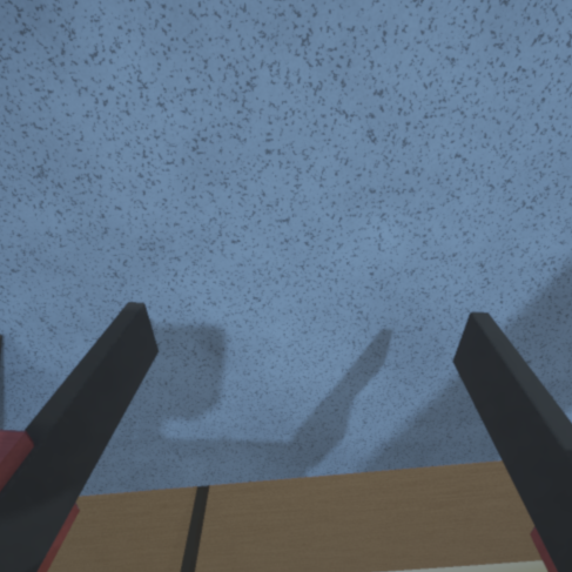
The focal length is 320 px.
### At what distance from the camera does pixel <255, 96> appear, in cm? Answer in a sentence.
Pixel <255, 96> has a depth from the camera of 9.2 cm.

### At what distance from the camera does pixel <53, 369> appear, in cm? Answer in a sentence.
Pixel <53, 369> has a depth from the camera of 15.9 cm.

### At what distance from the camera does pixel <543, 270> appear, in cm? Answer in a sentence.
Pixel <543, 270> has a depth from the camera of 12.8 cm.

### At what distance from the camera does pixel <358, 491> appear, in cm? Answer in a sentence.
Pixel <358, 491> has a depth from the camera of 235.2 cm.

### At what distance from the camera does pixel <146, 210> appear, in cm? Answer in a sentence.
Pixel <146, 210> has a depth from the camera of 11.2 cm.

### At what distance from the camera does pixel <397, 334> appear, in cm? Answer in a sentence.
Pixel <397, 334> has a depth from the camera of 14.8 cm.

